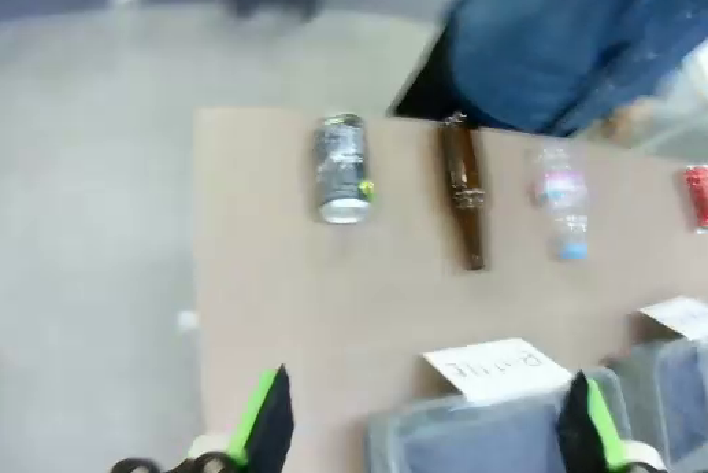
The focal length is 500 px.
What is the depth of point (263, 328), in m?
0.477
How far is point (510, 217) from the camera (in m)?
0.638
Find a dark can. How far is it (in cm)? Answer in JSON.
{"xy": [341, 170], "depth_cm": 50.9}
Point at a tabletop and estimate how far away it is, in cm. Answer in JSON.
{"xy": [295, 302], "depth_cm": 49.7}
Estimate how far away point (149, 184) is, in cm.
137.6
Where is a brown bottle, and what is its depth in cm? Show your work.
Position in the image: (464, 192)
Edges: (449, 195), (482, 189)
Span in the image = √((482 − 449)² + (195 − 189)²) = 34 px
True span ≈ 4.0 cm
Distance = focal length × true span ÷ span in the image = 500 × 4.0 ÷ 34 = 58.8 cm
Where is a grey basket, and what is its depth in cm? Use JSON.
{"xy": [479, 458], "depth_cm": 51.3}
